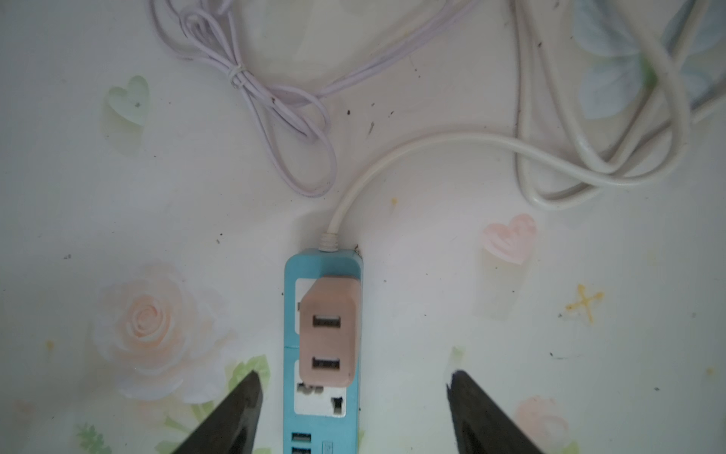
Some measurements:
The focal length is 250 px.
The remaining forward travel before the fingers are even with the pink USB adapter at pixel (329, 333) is 0.02 metres.
